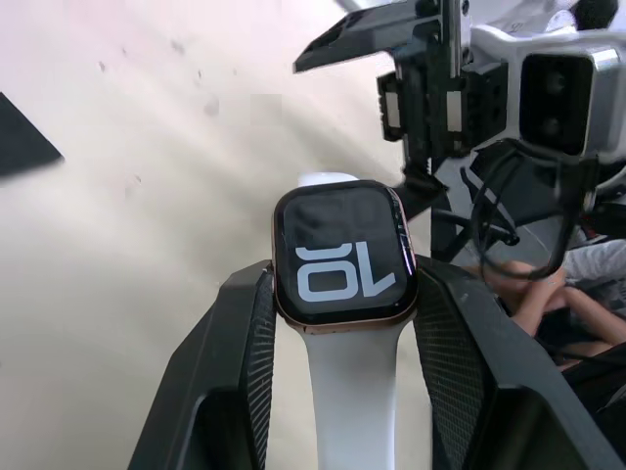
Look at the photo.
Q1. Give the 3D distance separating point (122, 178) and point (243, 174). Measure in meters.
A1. 0.070

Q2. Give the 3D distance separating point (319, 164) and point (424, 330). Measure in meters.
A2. 0.209

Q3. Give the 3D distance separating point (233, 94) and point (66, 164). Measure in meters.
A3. 0.128

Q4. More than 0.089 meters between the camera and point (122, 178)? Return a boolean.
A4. True

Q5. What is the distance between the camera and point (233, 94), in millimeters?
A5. 263

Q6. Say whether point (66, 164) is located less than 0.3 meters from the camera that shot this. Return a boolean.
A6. True

